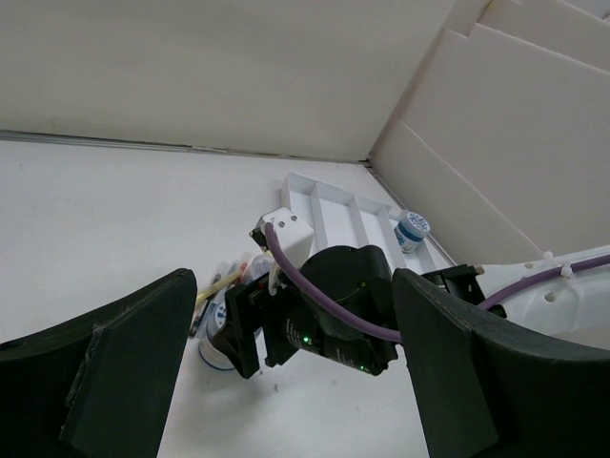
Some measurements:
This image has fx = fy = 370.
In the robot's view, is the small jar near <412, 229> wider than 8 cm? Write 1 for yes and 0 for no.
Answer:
0
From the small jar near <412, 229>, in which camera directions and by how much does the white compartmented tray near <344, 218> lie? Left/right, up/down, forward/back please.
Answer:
left 14.2 cm; up 2.4 cm; forward 3.4 cm
